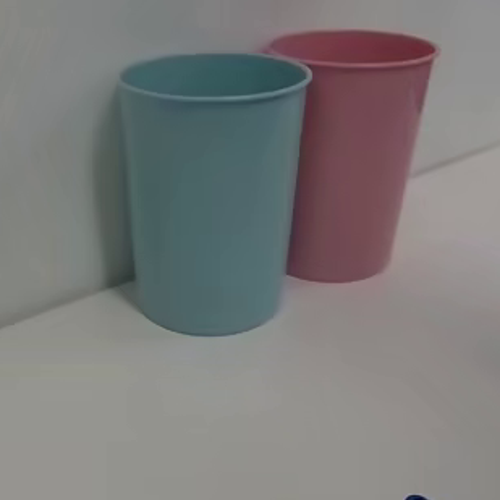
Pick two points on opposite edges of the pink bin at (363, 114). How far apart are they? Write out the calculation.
Real span ~ 26.8 cm
Opposite edges: (352, 31), (352, 280)
Span in pixels = 280 - 31 = 249 px
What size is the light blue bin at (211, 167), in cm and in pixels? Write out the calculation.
Real span ~ 26.8 cm
Opposite edges: (215, 54), (215, 334)
Span in pixels = 334 - 54 = 280 px
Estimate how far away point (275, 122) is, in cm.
50.6
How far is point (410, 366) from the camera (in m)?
0.568
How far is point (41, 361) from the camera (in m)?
0.591
